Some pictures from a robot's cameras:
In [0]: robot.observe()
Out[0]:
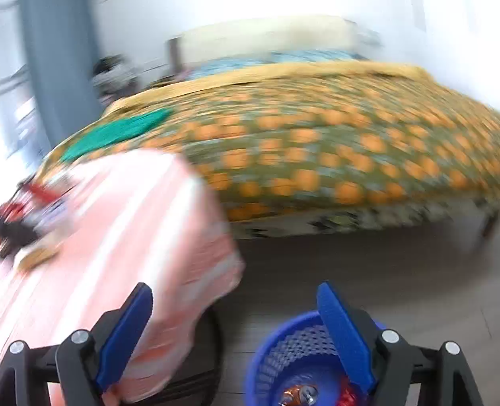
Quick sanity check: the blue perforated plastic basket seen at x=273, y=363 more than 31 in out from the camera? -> No
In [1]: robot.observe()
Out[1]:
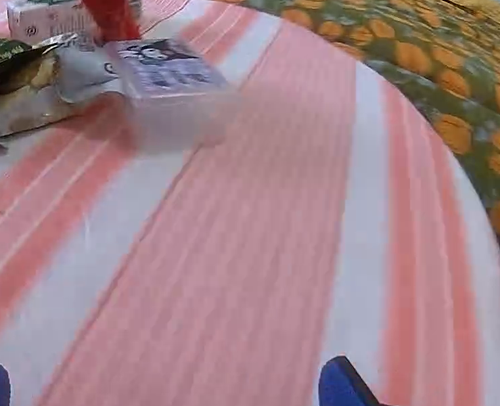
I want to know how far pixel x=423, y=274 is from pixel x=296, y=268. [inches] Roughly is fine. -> The distance of pixel x=423, y=274 from pixel x=296, y=268 is about 3 in.
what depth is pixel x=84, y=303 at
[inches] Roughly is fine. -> From the lens, pixel x=84, y=303 is about 6 in away.
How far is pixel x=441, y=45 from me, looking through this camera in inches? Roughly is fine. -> Judging by eye, pixel x=441, y=45 is 20 in from the camera.
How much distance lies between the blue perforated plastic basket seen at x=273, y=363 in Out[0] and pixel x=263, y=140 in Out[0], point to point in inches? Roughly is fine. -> The blue perforated plastic basket seen at x=273, y=363 in Out[0] and pixel x=263, y=140 in Out[0] sit about 17 in from each other.
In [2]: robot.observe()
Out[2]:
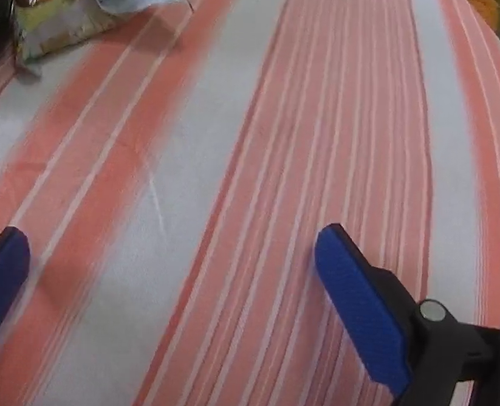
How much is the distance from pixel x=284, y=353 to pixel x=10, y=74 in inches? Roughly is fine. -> As the crow flies, pixel x=284, y=353 to pixel x=10, y=74 is 7 in.
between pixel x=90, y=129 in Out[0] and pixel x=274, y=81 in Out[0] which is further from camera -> Given pixel x=90, y=129 in Out[0] and pixel x=274, y=81 in Out[0], the farther one from the lens is pixel x=274, y=81 in Out[0].
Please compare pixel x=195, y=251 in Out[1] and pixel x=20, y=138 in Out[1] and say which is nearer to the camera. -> Of pixel x=195, y=251 in Out[1] and pixel x=20, y=138 in Out[1], the one in front from the camera's view is pixel x=195, y=251 in Out[1].
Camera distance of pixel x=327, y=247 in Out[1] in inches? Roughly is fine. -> Pixel x=327, y=247 in Out[1] sits 8 in from the camera.
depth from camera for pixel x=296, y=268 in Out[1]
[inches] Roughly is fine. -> The range from the camera to pixel x=296, y=268 in Out[1] is 7 in.
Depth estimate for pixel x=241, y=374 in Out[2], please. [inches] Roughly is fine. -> The depth of pixel x=241, y=374 in Out[2] is 4 in.
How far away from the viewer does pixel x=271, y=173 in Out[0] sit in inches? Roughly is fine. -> The camera sees pixel x=271, y=173 in Out[0] at a depth of 19 in.
